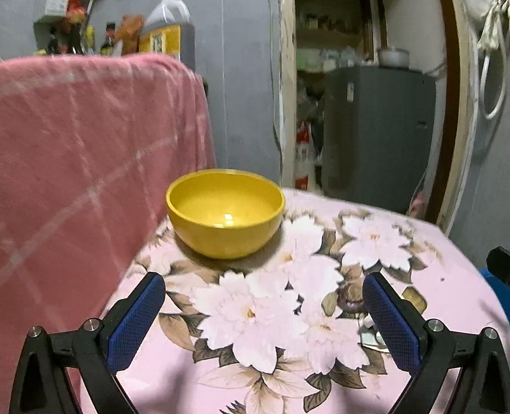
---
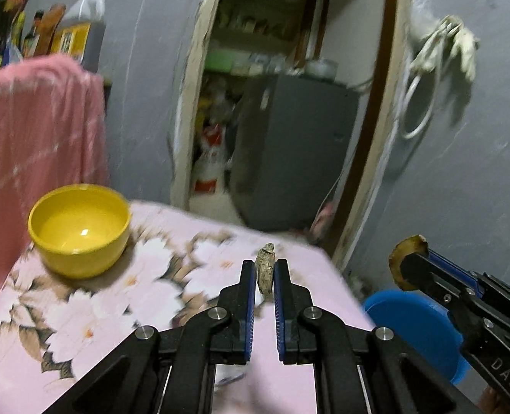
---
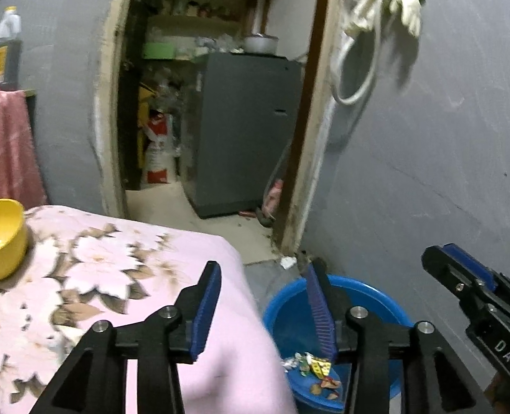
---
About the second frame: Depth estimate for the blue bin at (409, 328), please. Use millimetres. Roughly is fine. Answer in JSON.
{"answer_mm": 395}
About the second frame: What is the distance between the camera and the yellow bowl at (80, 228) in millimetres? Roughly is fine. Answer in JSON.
{"answer_mm": 259}
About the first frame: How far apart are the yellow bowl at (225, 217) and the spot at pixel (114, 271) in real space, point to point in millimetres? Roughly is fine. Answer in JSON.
{"answer_mm": 162}
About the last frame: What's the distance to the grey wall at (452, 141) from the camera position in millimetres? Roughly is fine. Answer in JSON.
{"answer_mm": 437}
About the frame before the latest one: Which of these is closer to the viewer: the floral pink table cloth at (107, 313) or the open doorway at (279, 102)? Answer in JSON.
{"answer": "floral pink table cloth"}
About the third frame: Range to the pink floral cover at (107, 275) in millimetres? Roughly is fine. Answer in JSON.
{"answer_mm": 234}
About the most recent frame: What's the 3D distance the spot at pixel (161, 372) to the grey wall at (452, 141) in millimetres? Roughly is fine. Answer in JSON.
{"answer_mm": 700}
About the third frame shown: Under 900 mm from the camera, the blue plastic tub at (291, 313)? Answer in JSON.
{"answer": true}
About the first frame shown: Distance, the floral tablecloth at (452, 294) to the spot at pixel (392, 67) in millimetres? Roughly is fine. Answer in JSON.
{"answer_mm": 1089}
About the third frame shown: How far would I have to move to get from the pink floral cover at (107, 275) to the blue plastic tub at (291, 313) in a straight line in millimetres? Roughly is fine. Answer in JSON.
{"answer_mm": 318}
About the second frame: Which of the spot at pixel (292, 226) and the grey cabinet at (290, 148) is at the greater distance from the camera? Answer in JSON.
{"answer": "spot at pixel (292, 226)"}
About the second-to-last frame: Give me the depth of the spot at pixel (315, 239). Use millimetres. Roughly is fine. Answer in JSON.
{"answer_mm": 1251}
